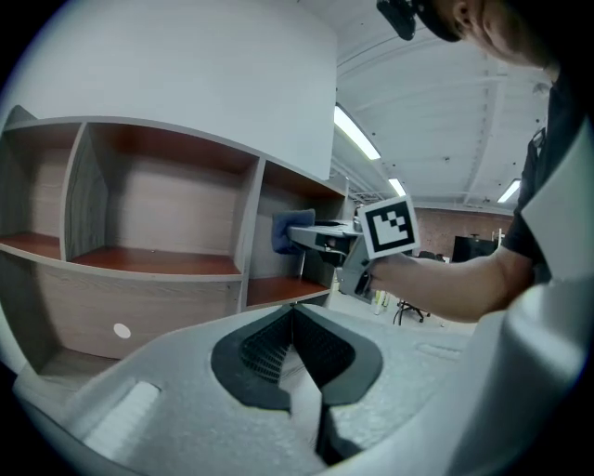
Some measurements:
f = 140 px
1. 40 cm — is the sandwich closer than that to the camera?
The camera can't see the sandwich from here.
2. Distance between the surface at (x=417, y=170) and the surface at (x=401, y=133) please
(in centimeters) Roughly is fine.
about 135 cm
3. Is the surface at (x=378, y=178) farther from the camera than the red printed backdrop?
I can't answer that: there isn't a red printed backdrop in the photo.
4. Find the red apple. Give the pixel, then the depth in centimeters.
This image doesn't seem to have a red apple in it.
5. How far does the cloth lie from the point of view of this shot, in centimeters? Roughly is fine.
about 24 cm
